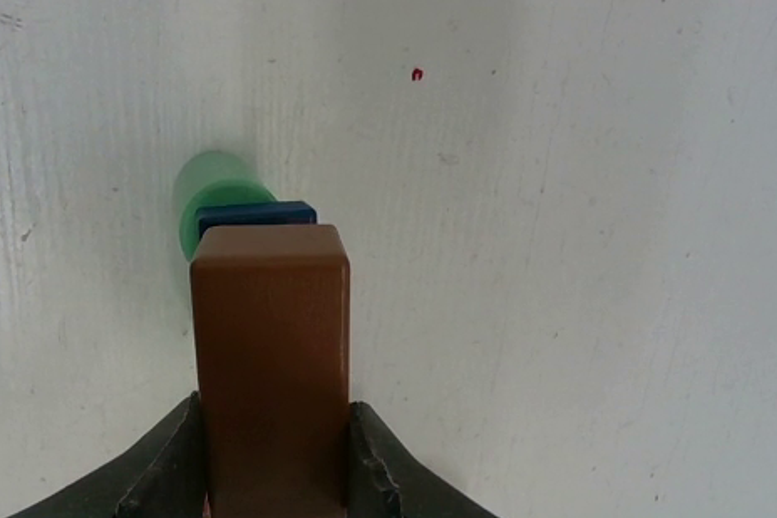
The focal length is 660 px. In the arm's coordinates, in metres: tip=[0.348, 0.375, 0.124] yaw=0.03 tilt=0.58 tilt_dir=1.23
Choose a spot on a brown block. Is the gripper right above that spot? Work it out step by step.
Brown block: at (270, 347)
Going straight down, the gripper lands at: (279, 411)
Offset right in the image ~ -0.005 m
Offset up in the image ~ 0.023 m
Image right, in the arm's axes = (cos(yaw), sin(yaw)) = (cos(0.03), sin(0.03)) = (1.000, 0.030)
Image up, in the arm's axes = (-sin(yaw), cos(yaw)) = (-0.030, 1.000)
Move = offset right * image right + offset up * image up = -0.005 * (1.000, 0.030) + 0.023 * (-0.030, 1.000) = (-0.006, 0.023) m
New position = tip + move = (0.348, 0.375) + (-0.006, 0.023) = (0.342, 0.398) m
Length of the move = sqrt((-0.006)**2 + 0.023**2) = 0.024 m
Lined up (within 0.02 m)? 0.024 >= 0.02, so no
